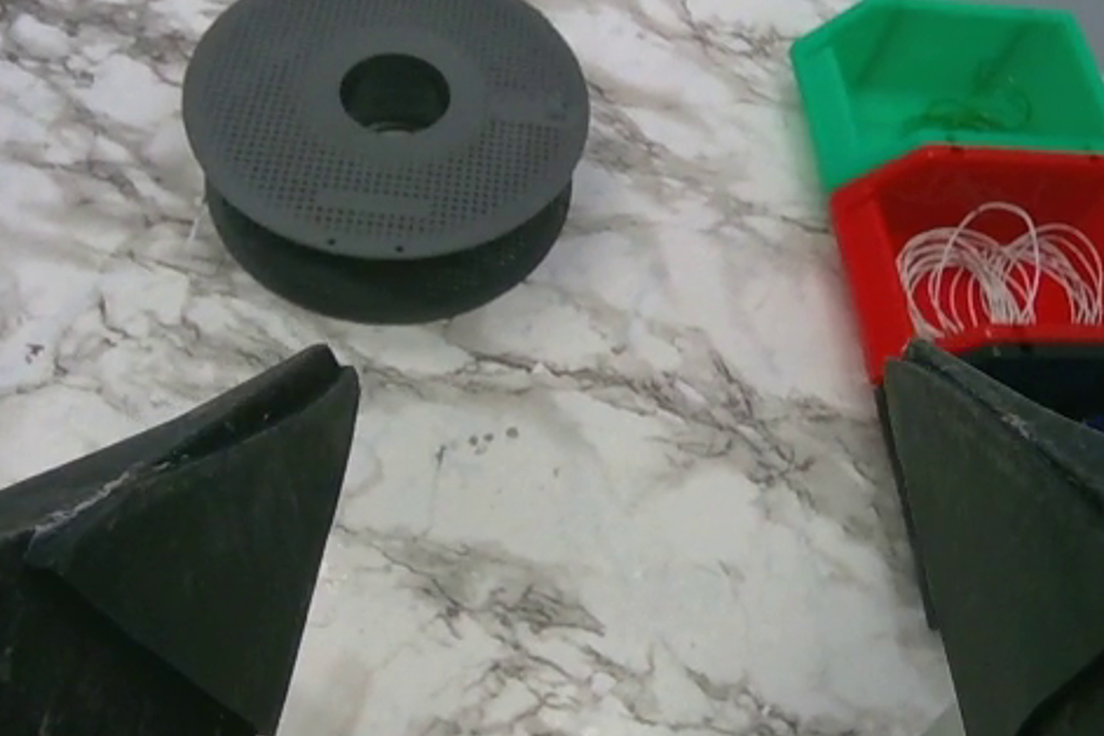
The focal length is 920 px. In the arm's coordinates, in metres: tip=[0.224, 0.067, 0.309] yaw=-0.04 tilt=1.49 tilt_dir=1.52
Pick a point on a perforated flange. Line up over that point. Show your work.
Perforated flange: at (387, 111)
Going straight down, the gripper lands at: (501, 687)
Error right in the picture ≈ -0.089 m
Error up in the picture ≈ 0.275 m
Picture right, in the arm's axes = (cos(yaw), sin(yaw)) = (cos(-0.04), sin(-0.04)) = (0.999, -0.040)
Picture up, in the arm's axes = (-sin(yaw), cos(yaw)) = (0.040, 0.999)
Move = error right · picture right + error up · picture up = -0.089 · (0.999, -0.040) + 0.275 · (0.040, 0.999) = (-0.078, 0.278) m
New position = tip + move = (0.224, 0.067) + (-0.078, 0.278) = (0.146, 0.345) m
Length of the move = √((-0.078)² + 0.278²) = 0.289 m
Already lined up (within 0.02 m)? 0.289 ≥ 0.02, so no
